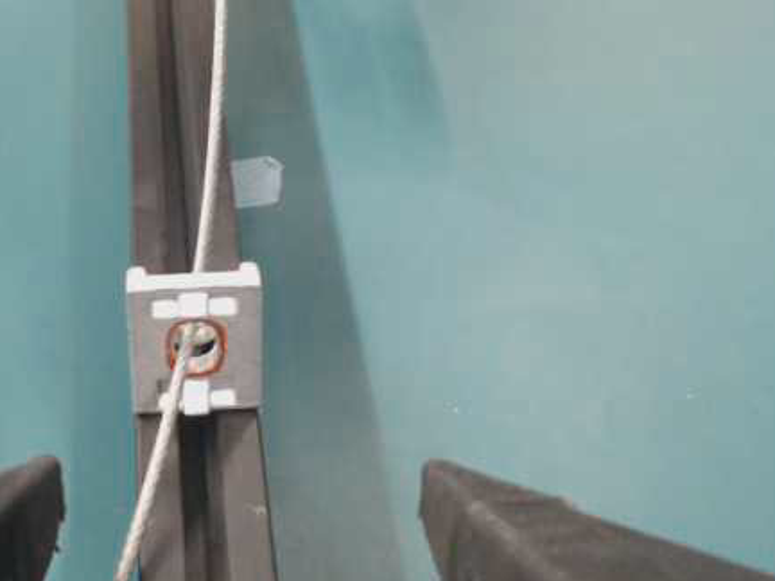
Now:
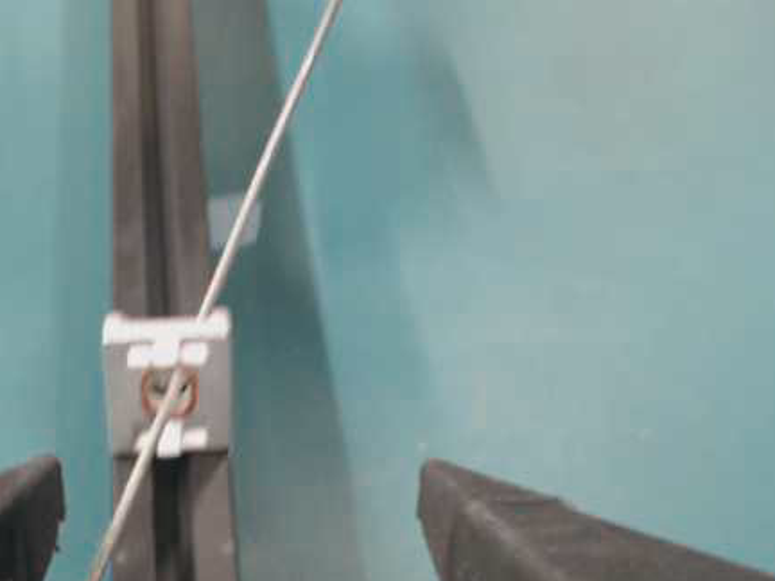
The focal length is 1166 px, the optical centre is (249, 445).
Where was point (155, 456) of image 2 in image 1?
[181, 414]
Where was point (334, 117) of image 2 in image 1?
[357, 74]
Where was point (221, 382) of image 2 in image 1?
[251, 337]
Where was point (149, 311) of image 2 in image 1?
[172, 267]
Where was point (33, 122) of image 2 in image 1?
[46, 84]
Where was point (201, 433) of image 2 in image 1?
[230, 389]
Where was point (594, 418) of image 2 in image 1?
[635, 377]
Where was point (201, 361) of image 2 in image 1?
[231, 314]
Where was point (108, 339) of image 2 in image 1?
[132, 291]
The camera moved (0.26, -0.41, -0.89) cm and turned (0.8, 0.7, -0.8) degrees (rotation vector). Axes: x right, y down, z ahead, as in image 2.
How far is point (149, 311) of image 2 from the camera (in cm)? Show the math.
Match in image 1: (172, 267)
Lens distortion: small
Corrected for the turn = (172, 267) rotated by (-0.8, -0.7, 0.8) degrees = (160, 282)
Shift in y = 282 − 311 = -29 px
Pixels from centre = 282 − 445 = -163 px
Depth = (focal length × move down − pixels from centre × move ahead) / shift = (1166 × (-0.41) − (-163) × (-0.89)) / (-29) = (-478.06 − 145.07) / (-29) = -623.13 / (-29) = 21.5 cm
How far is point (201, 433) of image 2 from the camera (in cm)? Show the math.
Match in image 1: (230, 389)
Lens distortion: small
Corrected for the turn = (230, 389) rotated by (-0.8, -0.7, 0.8) degrees = (216, 405)
Shift in y = 405 − 433 = -28 px
Pixels from centre = 405 − 445 = -40 px
Depth = (focal length × move down − pixels from centre × move ahead) / shift = (1166 × (-0.41) − (-40) × (-0.89)) / (-28) = (-478.06 − 35.6) / (-28) = -513.66 / (-28) = 18.3 cm
